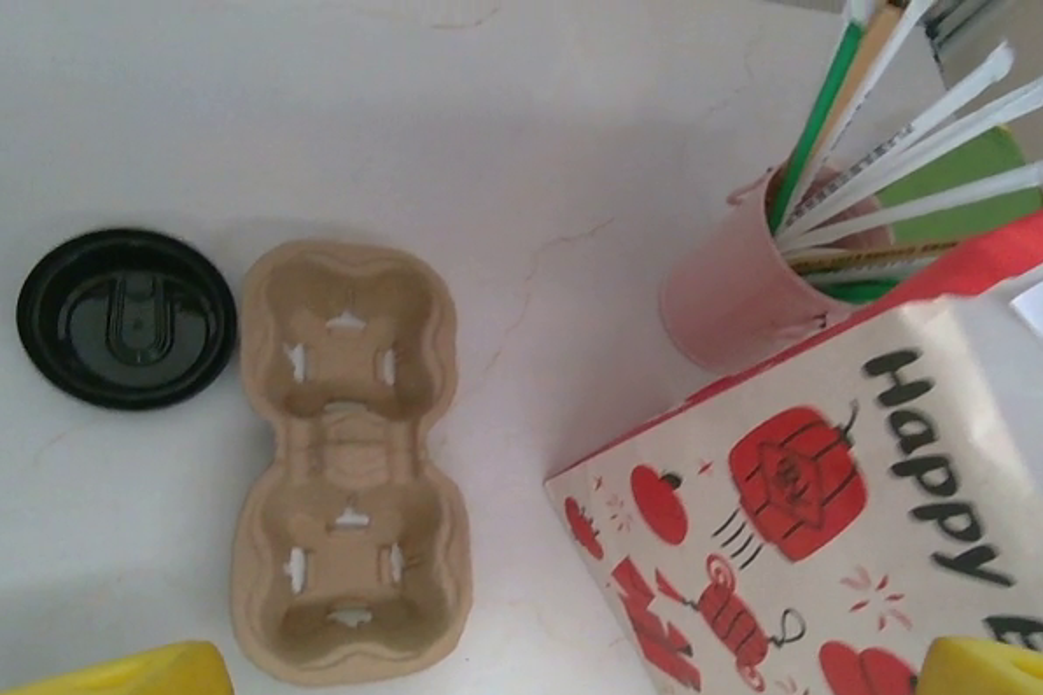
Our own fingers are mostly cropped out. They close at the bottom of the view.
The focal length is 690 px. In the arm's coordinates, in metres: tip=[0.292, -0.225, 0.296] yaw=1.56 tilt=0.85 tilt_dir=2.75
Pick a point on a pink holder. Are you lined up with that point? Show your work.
Pink holder: at (735, 289)
Where the gripper would land if lowered vertically: (362, 661)
Error right in the picture: about 0.189 m
Error up in the picture: about 0.201 m
Picture right, in the arm's axes = (cos(yaw), sin(yaw)) = (cos(1.56), sin(1.56)) = (0.011, 1.000)
Picture up, in the arm's axes = (-sin(yaw), cos(yaw)) = (-1.000, 0.011)
Move = error right * picture right + error up * picture up = 0.189 * (0.011, 1.000) + 0.201 * (-1.000, 0.011) = (-0.199, 0.191) m
Target = tip + move = (0.292, -0.225) + (-0.199, 0.191) = (0.093, -0.034) m
Distance to move = sqrt((-0.199)^2 + 0.191^2) = 0.276 m
Lined up (within 0.02 m)? 0.276 >= 0.02, so no
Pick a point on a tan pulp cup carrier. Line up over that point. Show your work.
Tan pulp cup carrier: at (352, 463)
Where the gripper would land if lowered vertically: (362, 661)
Error right in the picture: about -0.011 m
Error up in the picture: about 0.088 m
Picture right, in the arm's axes = (cos(yaw), sin(yaw)) = (cos(1.56), sin(1.56)) = (0.011, 1.000)
Picture up, in the arm's axes = (-sin(yaw), cos(yaw)) = (-1.000, 0.011)
Move = error right * picture right + error up * picture up = -0.011 * (0.011, 1.000) + 0.088 * (-1.000, 0.011) = (-0.088, -0.010) m
Target = tip + move = (0.292, -0.225) + (-0.088, -0.010) = (0.204, -0.235) m
Distance to move = sqrt((-0.088)^2 + (-0.010)^2) = 0.089 m
Lined up before the move (within 0.02 m)? 0.089 >= 0.02, so no
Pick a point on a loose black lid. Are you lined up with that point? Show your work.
Loose black lid: at (128, 315)
Where the gripper would land if lowered vertically: (362, 661)
Error right in the picture: about -0.122 m
Error up in the picture: about 0.162 m
Picture right, in the arm's axes = (cos(yaw), sin(yaw)) = (cos(1.56), sin(1.56)) = (0.011, 1.000)
Picture up, in the arm's axes = (-sin(yaw), cos(yaw)) = (-1.000, 0.011)
Move = error right * picture right + error up * picture up = -0.122 * (0.011, 1.000) + 0.162 * (-1.000, 0.011) = (-0.163, -0.120) m
Target = tip + move = (0.292, -0.225) + (-0.163, -0.120) = (0.129, -0.345) m
Distance to move = sqrt((-0.163)^2 + (-0.120)^2) = 0.202 m
Lined up (within 0.02 m)? 0.202 >= 0.02, so no
